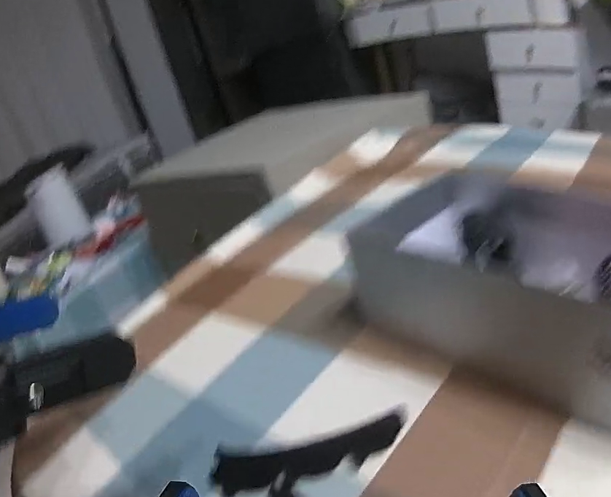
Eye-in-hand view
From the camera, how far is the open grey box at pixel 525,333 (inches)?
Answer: Roughly 6.4 inches from the viewpoint.
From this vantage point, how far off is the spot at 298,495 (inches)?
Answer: 6.6 inches, roughly.
